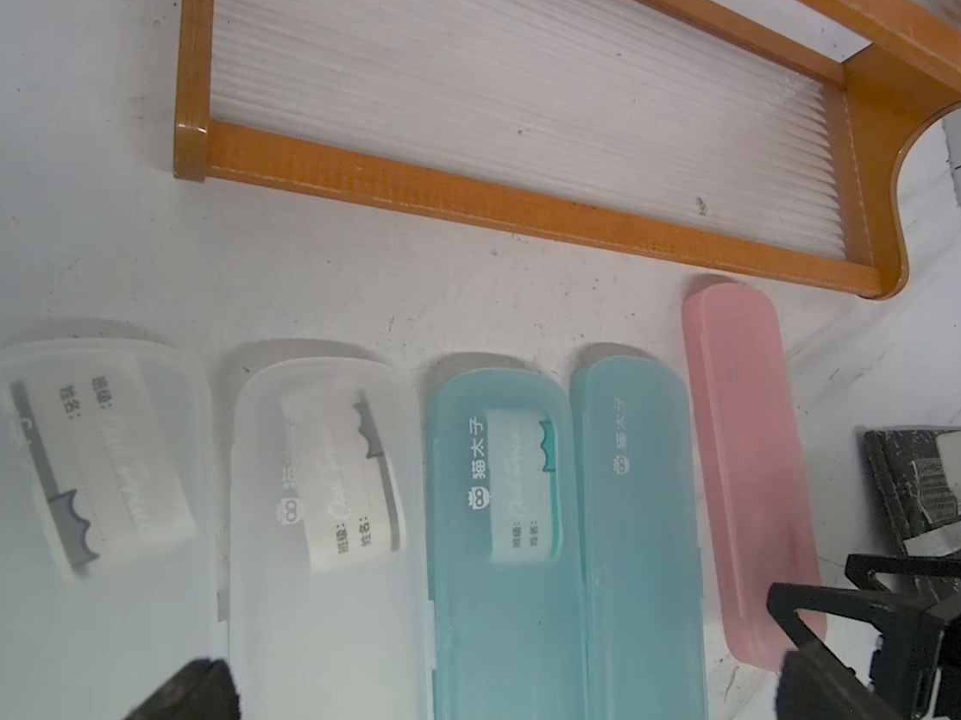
How should I move, left or right, to get my gripper in line with the teal case at (504, 535)? The teal case at (504, 535)? right.
left or right of the jaws: the white label at (113, 504) Left, as far as I can tell.
teleop check: sideways distance from claw to the tabletop pink case at (734, 338)? Round it. 0.16 m to the right, more or less.
Along the approach direction, how far is the teal case at (504, 535) past the fingertips? Round it. Looks like 0.15 m.
Is the gripper going to be short of the white label at (113, 504) even after moving 0.062 m in the direction it points? Yes
how far in front of the tool tip is the tabletop pink case at (734, 338), along the approach
Round it. Estimated 0.27 m.
